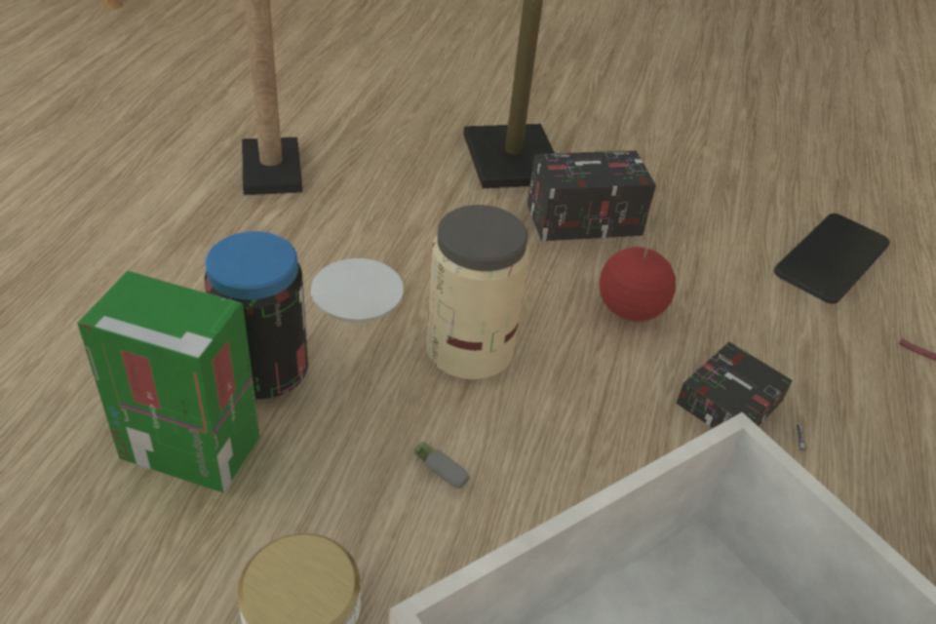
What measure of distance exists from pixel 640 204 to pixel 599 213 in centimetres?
4.6

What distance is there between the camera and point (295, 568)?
2.054ft

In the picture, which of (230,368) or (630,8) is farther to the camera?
(630,8)

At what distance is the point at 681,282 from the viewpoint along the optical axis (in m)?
0.95

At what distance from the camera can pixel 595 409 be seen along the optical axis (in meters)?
0.81

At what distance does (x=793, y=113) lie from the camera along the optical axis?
4.058ft

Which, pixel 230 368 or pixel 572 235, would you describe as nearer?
pixel 230 368

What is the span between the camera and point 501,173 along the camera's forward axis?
1.05m

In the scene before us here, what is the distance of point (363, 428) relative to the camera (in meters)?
0.77

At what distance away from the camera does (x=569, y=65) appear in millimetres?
1290

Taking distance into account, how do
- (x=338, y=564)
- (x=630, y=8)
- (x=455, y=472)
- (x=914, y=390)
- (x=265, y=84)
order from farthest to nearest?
(x=630, y=8) > (x=265, y=84) > (x=914, y=390) > (x=455, y=472) > (x=338, y=564)

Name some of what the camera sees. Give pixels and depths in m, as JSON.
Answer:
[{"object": "phone", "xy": [832, 257], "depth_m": 0.986}]

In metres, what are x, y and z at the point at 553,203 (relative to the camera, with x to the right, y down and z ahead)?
(0.091, -0.116, 0.946)

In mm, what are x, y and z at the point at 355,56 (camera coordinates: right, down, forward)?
(-161, -365, 1261)

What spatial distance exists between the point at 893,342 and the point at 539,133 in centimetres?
48.1

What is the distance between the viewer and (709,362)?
819 mm

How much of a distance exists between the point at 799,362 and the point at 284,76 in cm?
76.1

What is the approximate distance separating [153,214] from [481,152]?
38.6 cm
